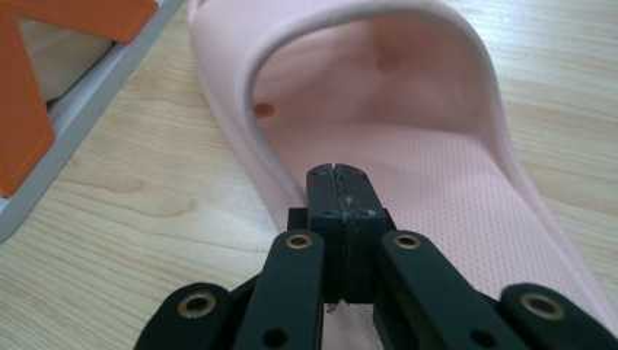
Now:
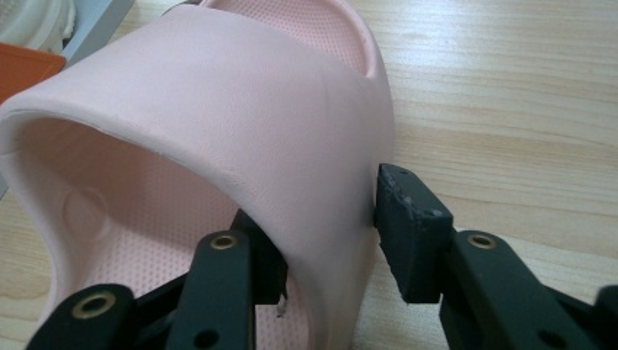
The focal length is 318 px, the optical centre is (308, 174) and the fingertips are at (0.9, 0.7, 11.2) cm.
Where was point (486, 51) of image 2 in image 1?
[538, 30]
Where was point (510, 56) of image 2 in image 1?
[562, 36]
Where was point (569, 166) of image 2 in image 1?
[598, 139]
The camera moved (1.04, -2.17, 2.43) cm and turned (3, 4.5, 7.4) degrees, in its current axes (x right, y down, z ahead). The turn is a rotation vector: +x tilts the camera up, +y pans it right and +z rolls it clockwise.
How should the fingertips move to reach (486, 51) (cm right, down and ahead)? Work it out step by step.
Match in image 1: (538, 30)
Lens distortion: small
With the camera's turn undone = (538, 30) rotated by (-3, -4.5, -7.4) degrees = (480, 31)
Disparity in y = 31 - 51 = -20 px
Pixels from centre = 31 - 174 = -143 px
Depth = (focal length × move down - pixels from centre × move ahead) / disparity = (318 × (-2.17) - (-143) × 2.43) / (-20) = (-690.06 - (-347.49)) / (-20) = -342.57 / (-20) = 17.1 cm
Right of the camera ≈ 9.7 cm
Down from the camera ≈ -6.7 cm
From the fingertips = (right, down, depth) - fingertips = (9.7, -6.7, 17.1) - (0.9, 0.7, 11.2) = (8.8, -7.4, 5.9) cm
If I closed now, would that point be between the fingertips? no
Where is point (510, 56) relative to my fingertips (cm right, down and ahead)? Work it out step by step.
Match in image 1: (562, 36)
Lens distortion: small
With the camera's turn undone = (562, 36) rotated by (-3, -4.5, -7.4) degrees = (502, 35)
Disparity in y = 35 - 56 = -21 px
Pixels from centre = 35 - 174 = -139 px
Depth = (focal length × move down - pixels from centre × move ahead) / disparity = (318 × (-2.17) - (-139) × 2.43) / (-21) = (-690.06 - (-337.77)) / (-21) = -352.29 / (-21) = 16.8 cm
Right of the camera = (x - centre x) × depth / focal length = (510 - 308) × 16.8 / 318 = 10.7 cm
Down from the camera = (y - centre y) × depth / focal length = (56 - 174) × 16.8 / 318 = -6.2 cm
From the fingertips = (right, down, depth) - fingertips = (10.7, -6.2, 16.8) - (0.9, 0.7, 11.2) = (9.8, -6.9, 5.6) cm
If I closed now, would that point be between the fingertips? no
